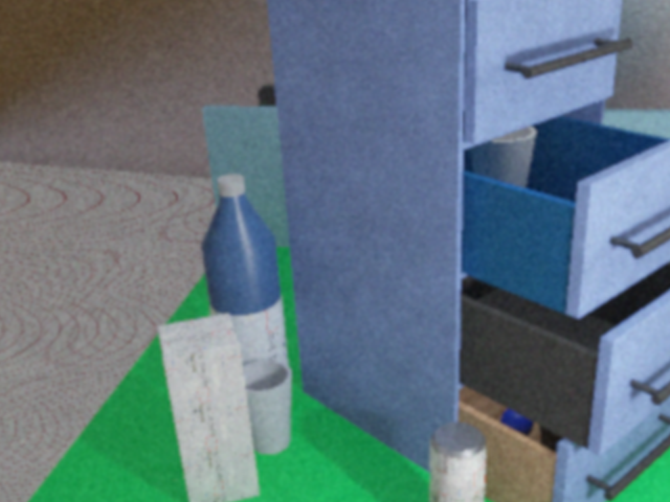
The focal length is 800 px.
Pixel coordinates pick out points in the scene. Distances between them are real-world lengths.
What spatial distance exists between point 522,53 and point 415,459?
1.550ft

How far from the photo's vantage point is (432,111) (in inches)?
28.52

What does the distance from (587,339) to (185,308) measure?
673 millimetres

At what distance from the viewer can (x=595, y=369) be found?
26.88 inches

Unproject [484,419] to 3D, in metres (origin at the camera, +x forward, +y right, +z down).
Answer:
(0.820, 0.156, 0.176)

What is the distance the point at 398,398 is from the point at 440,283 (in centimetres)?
18.3

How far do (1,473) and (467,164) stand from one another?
1.489m

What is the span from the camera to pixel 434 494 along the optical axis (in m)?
0.769

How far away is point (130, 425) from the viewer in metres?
1.025

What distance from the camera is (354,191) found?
847mm

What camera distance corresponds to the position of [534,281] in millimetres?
705

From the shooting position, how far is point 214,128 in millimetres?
1430

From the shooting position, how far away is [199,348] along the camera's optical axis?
0.804 m

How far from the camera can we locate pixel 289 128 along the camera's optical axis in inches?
35.43

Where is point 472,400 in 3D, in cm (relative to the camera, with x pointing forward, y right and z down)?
(101.3, 17.7, 19.3)

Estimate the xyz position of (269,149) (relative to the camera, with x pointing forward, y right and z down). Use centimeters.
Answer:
(142.6, -11.6, -17.9)
